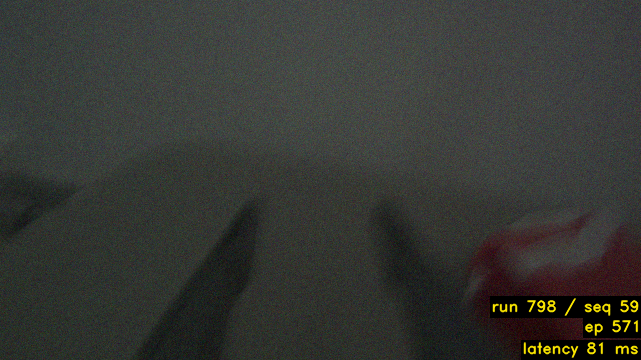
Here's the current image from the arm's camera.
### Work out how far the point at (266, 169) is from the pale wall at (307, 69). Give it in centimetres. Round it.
26

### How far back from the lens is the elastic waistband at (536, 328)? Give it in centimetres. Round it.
18

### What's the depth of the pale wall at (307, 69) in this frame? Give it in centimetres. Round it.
55

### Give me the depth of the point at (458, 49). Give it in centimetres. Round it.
52

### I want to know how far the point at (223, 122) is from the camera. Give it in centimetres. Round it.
62

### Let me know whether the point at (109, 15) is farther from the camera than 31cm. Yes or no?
Yes

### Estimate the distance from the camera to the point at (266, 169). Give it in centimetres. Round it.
39

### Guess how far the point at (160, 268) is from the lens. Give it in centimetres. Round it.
22

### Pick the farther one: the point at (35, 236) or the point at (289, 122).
point at (289, 122)

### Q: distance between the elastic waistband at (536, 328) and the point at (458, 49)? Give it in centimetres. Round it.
48

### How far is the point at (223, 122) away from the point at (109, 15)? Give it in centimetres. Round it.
30

